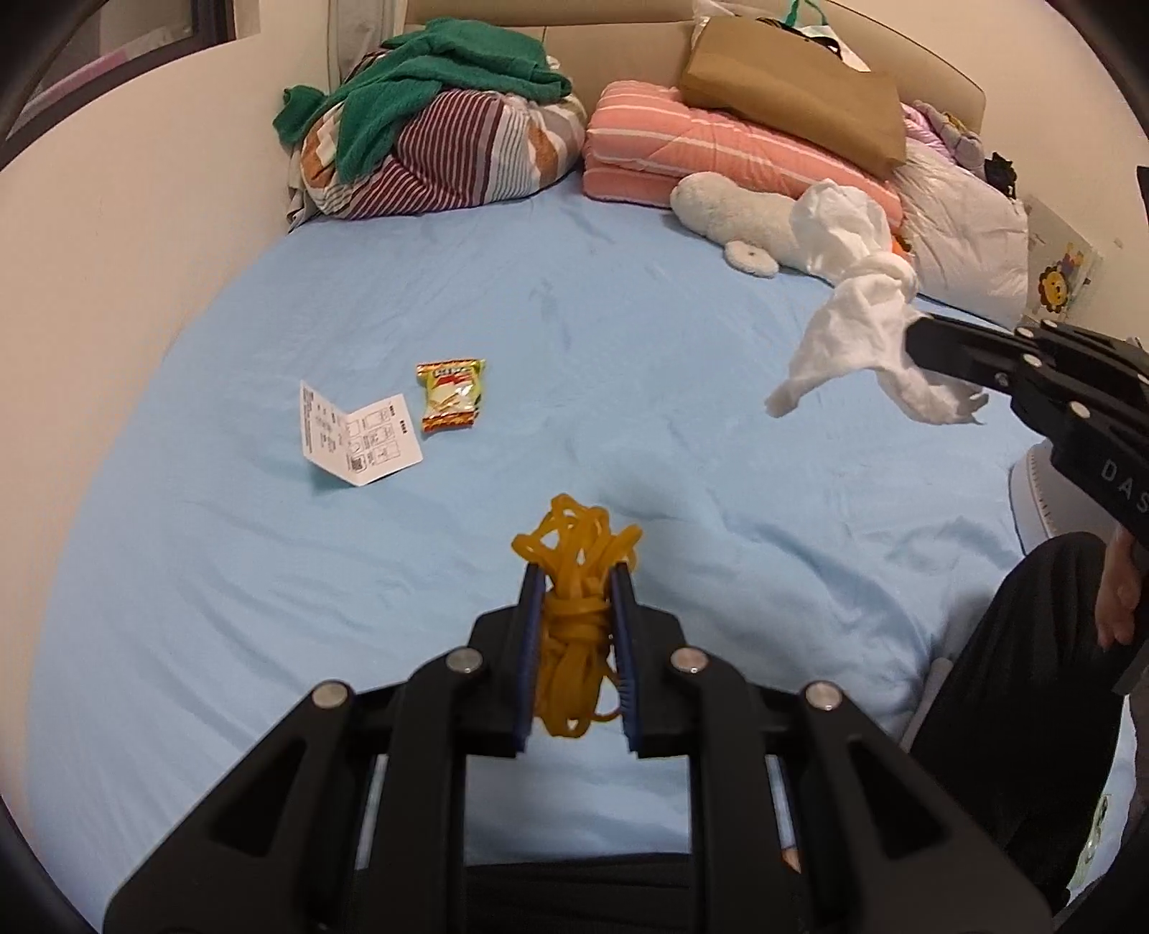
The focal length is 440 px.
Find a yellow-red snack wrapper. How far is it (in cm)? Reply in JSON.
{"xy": [452, 384], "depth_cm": 37.6}
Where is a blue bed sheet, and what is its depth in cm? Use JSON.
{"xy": [844, 539], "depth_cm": 32.7}
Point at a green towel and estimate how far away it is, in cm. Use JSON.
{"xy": [377, 121], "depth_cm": 51.4}
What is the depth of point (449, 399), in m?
0.371
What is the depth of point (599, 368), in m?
0.431
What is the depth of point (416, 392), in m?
0.407
